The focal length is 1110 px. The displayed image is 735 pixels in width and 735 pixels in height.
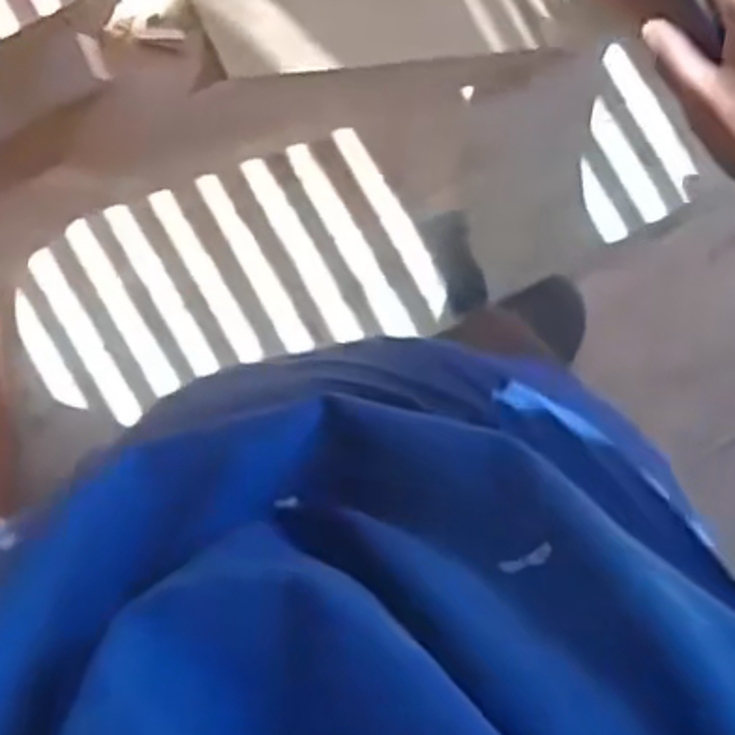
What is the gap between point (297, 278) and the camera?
634mm

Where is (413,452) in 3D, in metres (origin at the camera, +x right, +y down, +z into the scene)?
(0.013, 0.023, 0.326)

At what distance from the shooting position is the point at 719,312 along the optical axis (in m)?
1.453

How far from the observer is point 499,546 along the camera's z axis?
312 millimetres

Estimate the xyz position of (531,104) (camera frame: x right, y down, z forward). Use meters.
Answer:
(0.093, -0.149, 0.616)

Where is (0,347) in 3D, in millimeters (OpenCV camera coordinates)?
(-208, -12, 629)

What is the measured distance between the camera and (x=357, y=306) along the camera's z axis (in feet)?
2.090

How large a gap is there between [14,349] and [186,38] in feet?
1.378

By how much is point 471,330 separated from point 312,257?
0.356 metres

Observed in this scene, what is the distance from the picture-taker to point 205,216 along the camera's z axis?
0.629m

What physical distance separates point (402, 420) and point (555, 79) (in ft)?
1.143

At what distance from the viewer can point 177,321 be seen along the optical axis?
2.093 feet

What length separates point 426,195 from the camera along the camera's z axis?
63.5 centimetres

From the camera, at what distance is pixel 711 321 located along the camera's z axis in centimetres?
146.4

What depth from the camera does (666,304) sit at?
150.3cm
